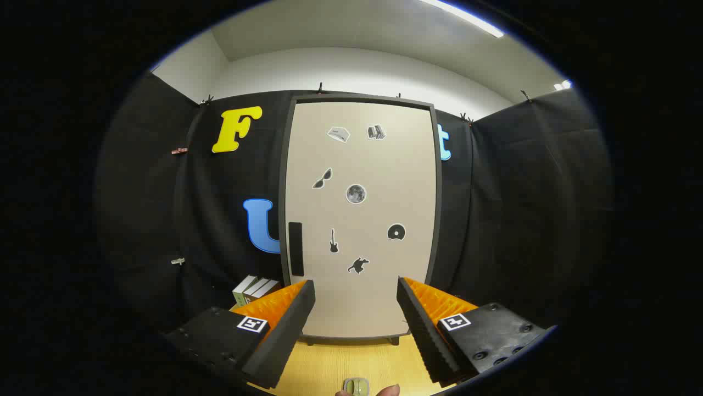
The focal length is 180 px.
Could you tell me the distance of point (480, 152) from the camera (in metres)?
0.916

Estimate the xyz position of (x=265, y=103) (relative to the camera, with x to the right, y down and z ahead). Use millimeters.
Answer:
(-508, -657, 762)

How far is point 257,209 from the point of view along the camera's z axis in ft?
2.545

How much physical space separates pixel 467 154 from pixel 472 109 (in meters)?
0.547

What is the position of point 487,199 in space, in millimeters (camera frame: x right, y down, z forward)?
(798, -40, 882)

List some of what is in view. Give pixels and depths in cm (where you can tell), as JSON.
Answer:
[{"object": "worktop", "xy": [329, 366]}, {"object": "cabinet", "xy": [360, 220], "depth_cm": 39.8}]

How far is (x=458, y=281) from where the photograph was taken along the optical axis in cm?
101.0

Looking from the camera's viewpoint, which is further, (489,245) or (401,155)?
(489,245)

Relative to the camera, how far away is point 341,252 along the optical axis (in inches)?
15.71

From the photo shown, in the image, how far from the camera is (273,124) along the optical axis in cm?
77.8

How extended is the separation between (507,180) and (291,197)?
105.5cm

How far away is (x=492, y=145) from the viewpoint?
2.656 ft

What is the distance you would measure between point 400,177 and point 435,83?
1.290 m

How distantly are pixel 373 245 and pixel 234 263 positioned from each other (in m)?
0.795

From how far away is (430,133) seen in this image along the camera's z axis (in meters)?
0.393

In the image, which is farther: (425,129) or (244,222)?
(244,222)

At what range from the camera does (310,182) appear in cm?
38.9
